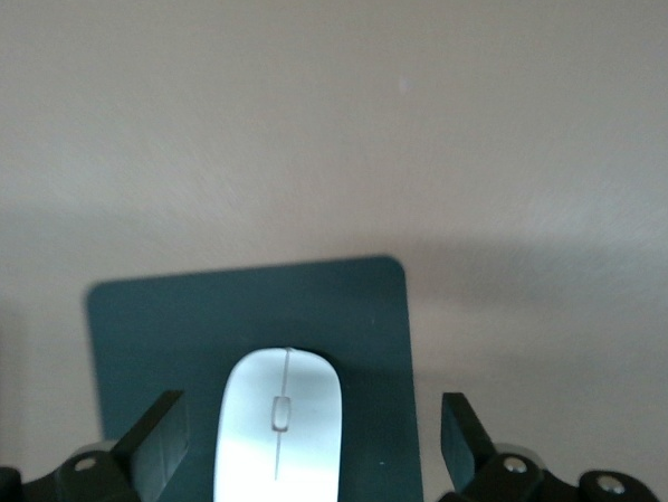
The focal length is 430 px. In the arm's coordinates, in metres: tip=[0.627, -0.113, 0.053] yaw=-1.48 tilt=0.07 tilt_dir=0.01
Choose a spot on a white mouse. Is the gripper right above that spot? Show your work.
White mouse: pixel (277, 428)
Going straight down, the gripper lands at: (318, 391)
Offset right in the picture ≈ -0.018 m
Offset up in the picture ≈ -0.015 m
Picture right, in the arm's axes = (cos(yaw), sin(yaw)) = (cos(-1.48), sin(-1.48)) = (0.091, -0.996)
Picture up, in the arm's axes = (-sin(yaw), cos(yaw)) = (0.996, 0.091)
Move = offset right * picture right + offset up * picture up = -0.018 * (0.091, -0.996) + (-0.015) * (0.996, 0.091) = (-0.017, 0.017) m
Goal = tip + move = (0.627, -0.113) + (-0.017, 0.017) = (0.610, -0.096) m
Distance to move = sqrt((-0.017)^2 + 0.017^2) = 0.024 m
Lined up (within 0.02 m)? 0.024 >= 0.02, so no
